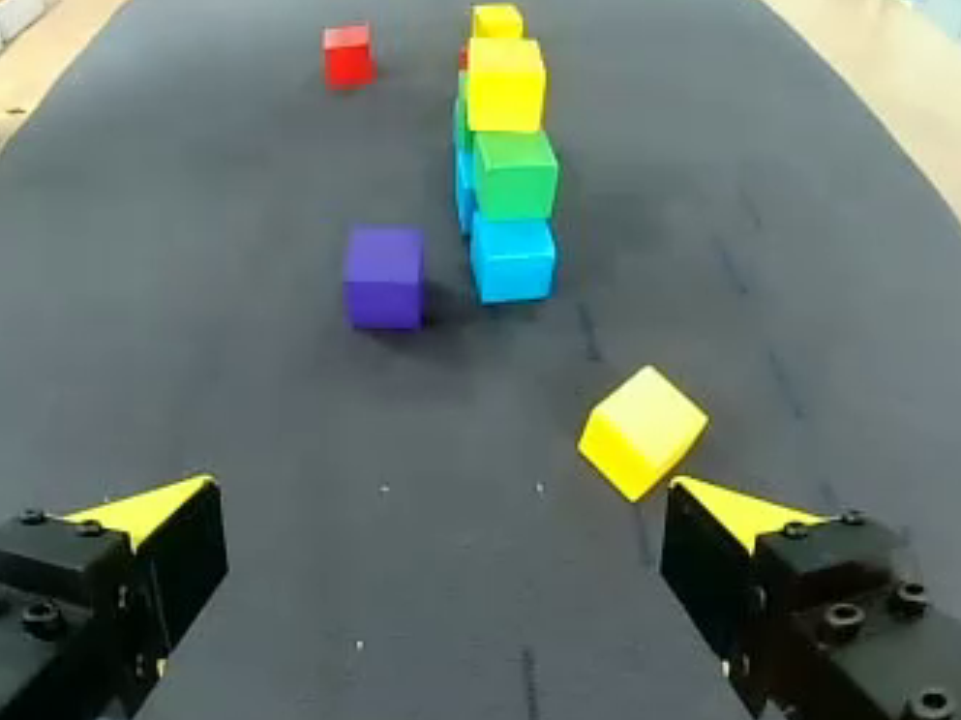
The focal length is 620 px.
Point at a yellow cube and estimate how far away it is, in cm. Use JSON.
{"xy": [637, 436], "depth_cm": 19.0}
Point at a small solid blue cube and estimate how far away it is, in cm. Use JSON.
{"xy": [515, 251], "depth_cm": 25.1}
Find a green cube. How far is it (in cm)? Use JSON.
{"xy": [515, 164], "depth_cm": 24.1}
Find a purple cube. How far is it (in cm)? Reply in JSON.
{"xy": [384, 262], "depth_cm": 24.2}
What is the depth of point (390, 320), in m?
0.25
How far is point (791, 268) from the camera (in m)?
0.29
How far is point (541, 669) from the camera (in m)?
0.16
